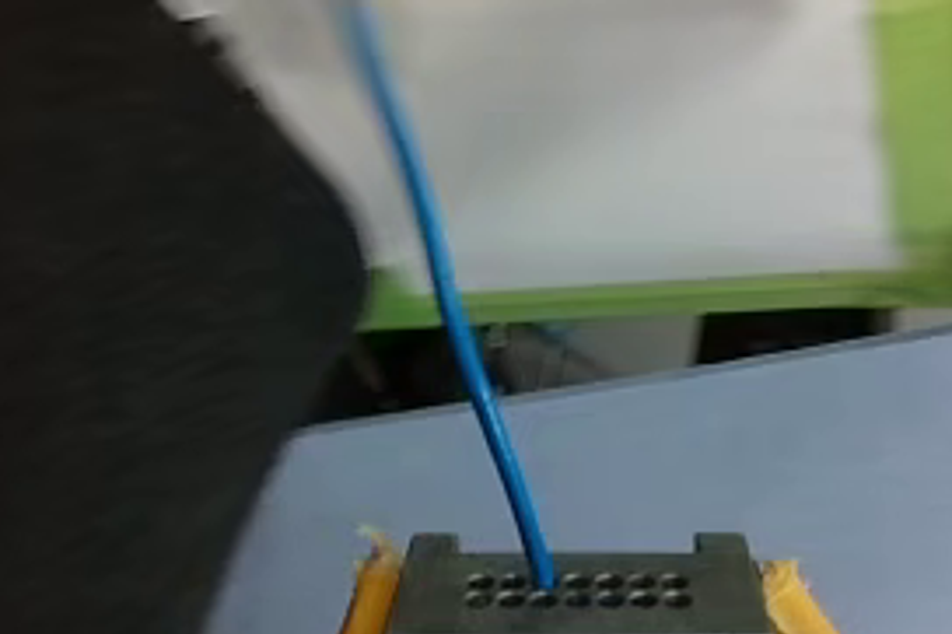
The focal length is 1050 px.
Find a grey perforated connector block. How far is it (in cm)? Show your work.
Location: (649, 632)
Endpoints: (393, 619), (764, 619)
Size in pixels = 764 − 393 = 371 px
Physical size ≈ 3.9 cm
Distance from the camera = focal length × physical size / size in pixels = 1050 × 3.9 / 371 = 11.0 cm
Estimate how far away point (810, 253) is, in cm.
44.8
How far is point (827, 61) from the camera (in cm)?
36.2
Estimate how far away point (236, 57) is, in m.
0.458
